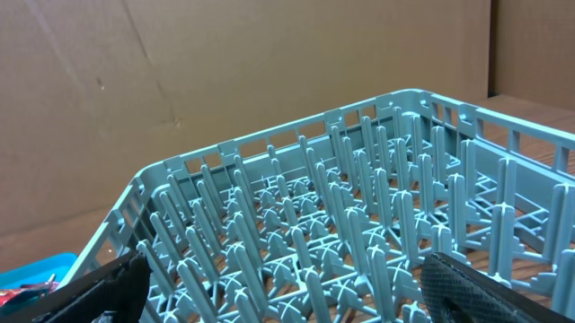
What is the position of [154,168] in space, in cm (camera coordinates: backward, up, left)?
(-48.3, -1.3, 21.7)

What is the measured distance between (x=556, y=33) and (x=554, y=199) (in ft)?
1.29

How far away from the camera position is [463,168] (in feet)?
1.22

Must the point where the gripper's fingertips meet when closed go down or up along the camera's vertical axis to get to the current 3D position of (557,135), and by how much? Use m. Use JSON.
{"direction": "up", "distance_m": 0.058}

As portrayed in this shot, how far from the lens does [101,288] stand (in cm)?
7.1

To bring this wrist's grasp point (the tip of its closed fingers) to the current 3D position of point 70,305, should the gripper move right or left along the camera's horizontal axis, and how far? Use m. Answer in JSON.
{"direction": "left", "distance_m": 0.046}

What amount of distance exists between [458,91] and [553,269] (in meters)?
0.46

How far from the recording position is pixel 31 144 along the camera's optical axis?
56.1 centimetres

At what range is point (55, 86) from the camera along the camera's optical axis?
1.717 ft

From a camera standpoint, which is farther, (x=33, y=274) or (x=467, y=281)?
(x=33, y=274)

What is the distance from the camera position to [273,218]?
413 millimetres

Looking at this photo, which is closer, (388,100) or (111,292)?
(111,292)

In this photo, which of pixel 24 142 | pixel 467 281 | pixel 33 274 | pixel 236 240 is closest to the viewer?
pixel 467 281

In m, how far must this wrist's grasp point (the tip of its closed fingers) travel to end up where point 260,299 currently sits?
0.20

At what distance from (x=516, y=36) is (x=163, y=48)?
2.141 ft

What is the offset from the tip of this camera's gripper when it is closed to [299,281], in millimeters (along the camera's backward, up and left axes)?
(-202, -89, -15)

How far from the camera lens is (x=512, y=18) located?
536 mm

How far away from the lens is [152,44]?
20.30 inches

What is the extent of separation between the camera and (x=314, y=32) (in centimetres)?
54.0

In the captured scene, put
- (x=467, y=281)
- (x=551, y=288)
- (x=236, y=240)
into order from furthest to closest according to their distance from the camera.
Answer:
(x=236, y=240) → (x=551, y=288) → (x=467, y=281)

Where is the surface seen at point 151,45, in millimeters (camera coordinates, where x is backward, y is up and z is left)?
(-516, 205, 237)

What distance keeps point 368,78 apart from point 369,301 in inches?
17.34

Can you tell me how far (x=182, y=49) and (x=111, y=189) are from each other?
1.103ft

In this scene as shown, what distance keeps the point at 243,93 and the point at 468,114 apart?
1.251ft

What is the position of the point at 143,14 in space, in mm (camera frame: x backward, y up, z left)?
(-495, 250, 243)

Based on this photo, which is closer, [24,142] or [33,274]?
[33,274]

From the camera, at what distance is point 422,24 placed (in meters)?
0.55
